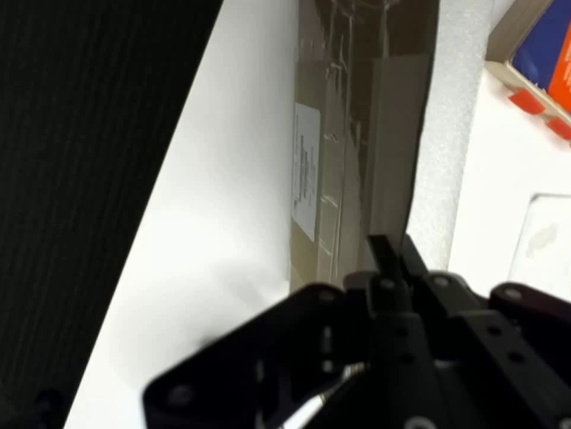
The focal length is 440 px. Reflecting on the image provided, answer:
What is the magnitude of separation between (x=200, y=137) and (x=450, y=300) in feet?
0.89

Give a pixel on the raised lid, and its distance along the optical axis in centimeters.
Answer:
[396,137], 16.0 centimeters

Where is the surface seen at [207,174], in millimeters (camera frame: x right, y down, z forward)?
(-64, -32, 361)

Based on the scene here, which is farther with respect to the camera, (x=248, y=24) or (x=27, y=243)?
(x=27, y=243)

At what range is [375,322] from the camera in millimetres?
101

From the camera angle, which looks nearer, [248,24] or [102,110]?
[248,24]

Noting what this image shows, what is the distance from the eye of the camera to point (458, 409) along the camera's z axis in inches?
3.23

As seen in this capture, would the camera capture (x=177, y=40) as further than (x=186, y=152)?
Yes

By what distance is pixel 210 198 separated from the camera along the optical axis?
0.37 meters

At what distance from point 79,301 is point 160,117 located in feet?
2.13

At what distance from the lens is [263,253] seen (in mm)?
391

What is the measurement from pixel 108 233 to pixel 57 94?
0.41 m

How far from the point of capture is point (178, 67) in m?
1.15

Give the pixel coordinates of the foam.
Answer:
[449, 120]

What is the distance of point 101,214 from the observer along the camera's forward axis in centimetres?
129.7

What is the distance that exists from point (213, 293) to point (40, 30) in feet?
3.37

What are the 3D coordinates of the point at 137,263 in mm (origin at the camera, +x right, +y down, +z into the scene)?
(-129, 43, 388)

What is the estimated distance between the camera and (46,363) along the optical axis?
148.3cm

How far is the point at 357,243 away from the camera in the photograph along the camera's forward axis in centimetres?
18.5
